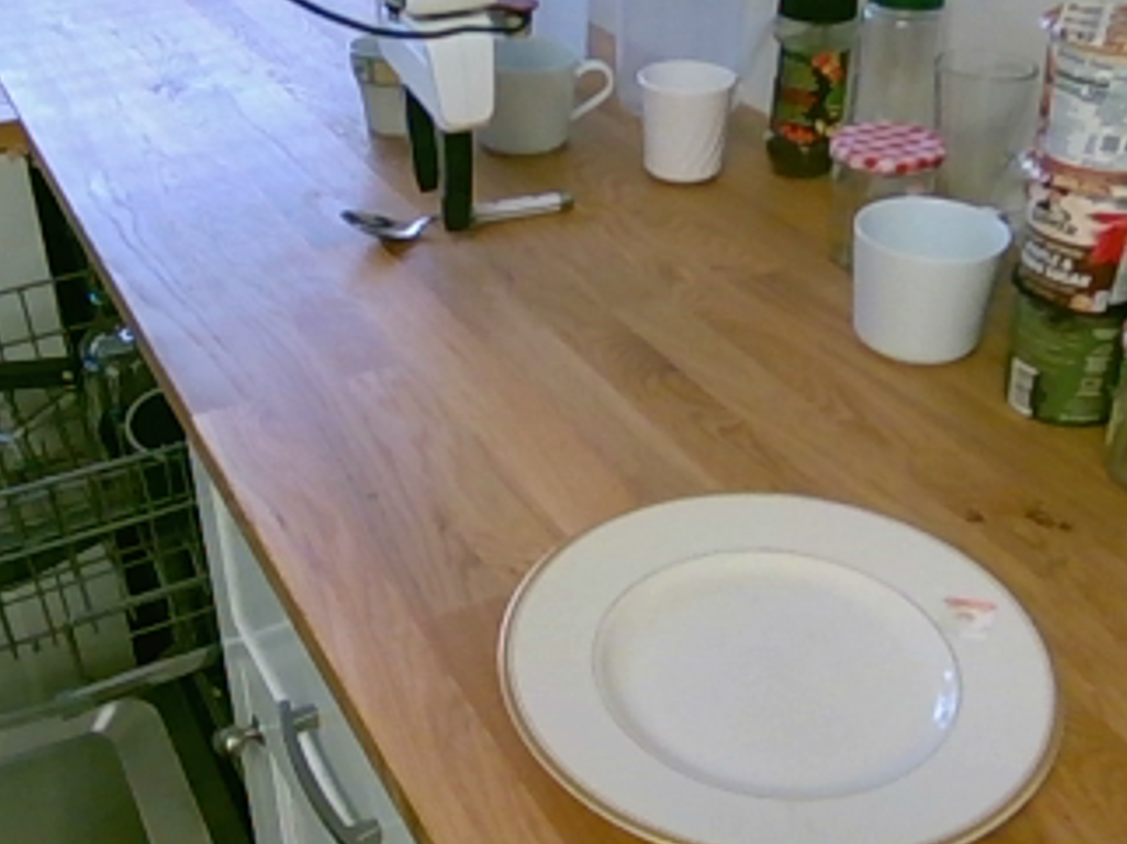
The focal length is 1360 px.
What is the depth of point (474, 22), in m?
0.92
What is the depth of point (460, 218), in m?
1.03
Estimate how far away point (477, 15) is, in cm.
92.4
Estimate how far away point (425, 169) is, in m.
1.10
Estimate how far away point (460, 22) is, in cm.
91.8
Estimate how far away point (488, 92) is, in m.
0.94
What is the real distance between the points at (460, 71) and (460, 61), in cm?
0.7
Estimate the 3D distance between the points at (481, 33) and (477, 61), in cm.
1.9
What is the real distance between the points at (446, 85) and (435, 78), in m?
0.009
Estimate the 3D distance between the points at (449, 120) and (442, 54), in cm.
4.5
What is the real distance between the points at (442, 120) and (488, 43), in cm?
6.0
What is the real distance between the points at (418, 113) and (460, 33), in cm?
16.3
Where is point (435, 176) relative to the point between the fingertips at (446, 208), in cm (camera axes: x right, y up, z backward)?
-1.1, 3.0, -2.7
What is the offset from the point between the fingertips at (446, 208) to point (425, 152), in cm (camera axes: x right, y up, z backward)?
-1.8, 4.7, -1.3
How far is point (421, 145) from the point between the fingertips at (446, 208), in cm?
5.7
